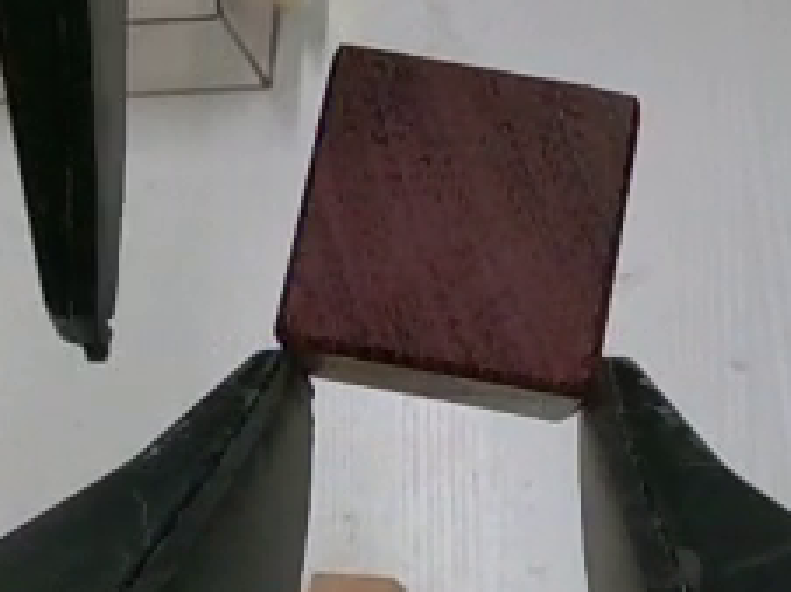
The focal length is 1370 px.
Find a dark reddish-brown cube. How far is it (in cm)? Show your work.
Location: (470, 190)
Endpoints: (302, 204), (613, 259)
Size in pixels = √((613 - 302)² + (259 - 204)²) = 316 px
Actual size ≈ 2.9 cm
Depth = focal length × actual size / size in pixels = 1370 × 2.9 / 316 = 12.6 cm
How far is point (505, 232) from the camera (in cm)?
12.6
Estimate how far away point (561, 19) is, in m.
0.558
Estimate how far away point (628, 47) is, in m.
0.548
